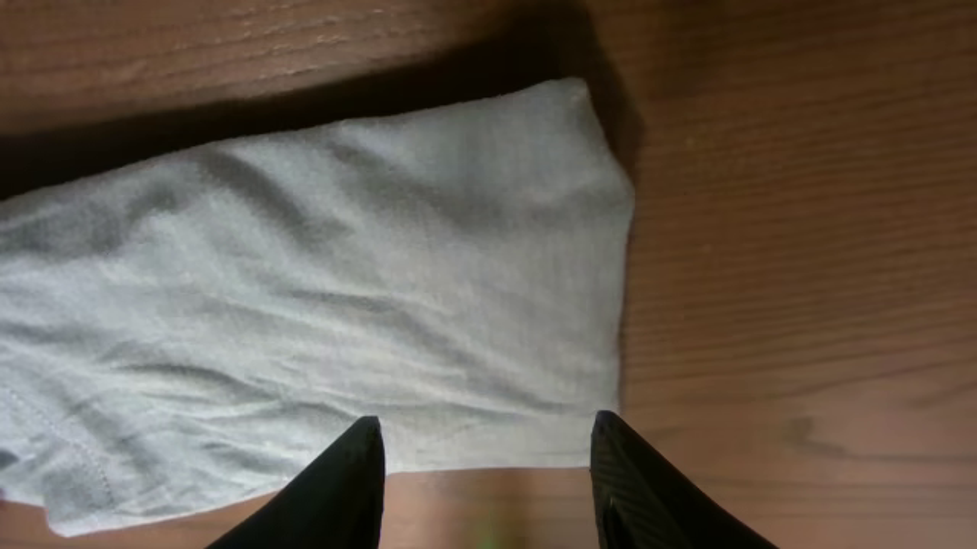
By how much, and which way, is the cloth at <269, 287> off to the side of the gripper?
My estimate is 6.3 centimetres left.
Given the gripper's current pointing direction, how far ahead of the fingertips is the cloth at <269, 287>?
5.7 centimetres along the approach axis.
